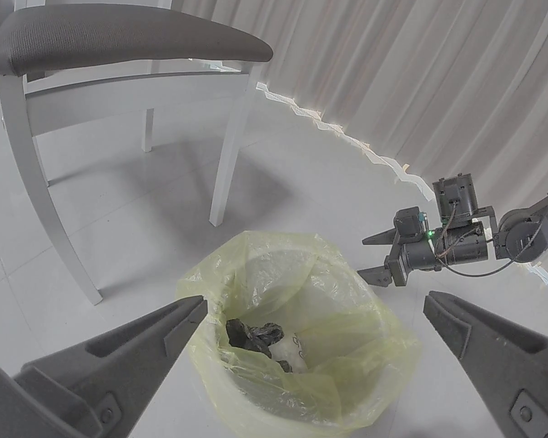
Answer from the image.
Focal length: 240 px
depth to the surface at 348,5 (mm) = 897
foreground pick, the surface at 315,164 vs the surface at 353,323 = surface at 353,323
the surface at 258,212/the surface at 222,319 farther from lens = surface at 258,212
